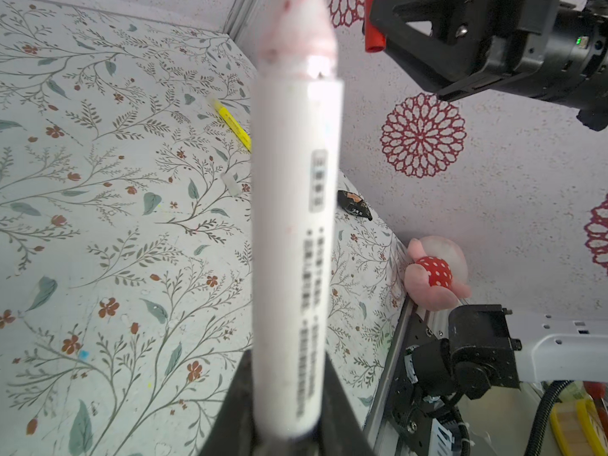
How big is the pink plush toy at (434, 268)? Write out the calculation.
Physical span ≈ 14.9 cm
Endpoints: (429, 236), (441, 309)
Span in pixels = √((441 − 429)² + (309 − 236)²) = 74 px
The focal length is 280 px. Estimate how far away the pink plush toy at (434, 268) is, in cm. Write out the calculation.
Distance from the camera = focal length × physical span ÷ span in pixels = 280 × 14.9 ÷ 74 = 56.4 cm
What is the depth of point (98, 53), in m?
0.430
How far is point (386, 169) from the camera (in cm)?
68.0
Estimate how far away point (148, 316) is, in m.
0.273
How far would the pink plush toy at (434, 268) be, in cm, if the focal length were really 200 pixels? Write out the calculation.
Distance from the camera = focal length × physical span ÷ span in pixels = 200 × 14.9 ÷ 74 = 40.3 cm
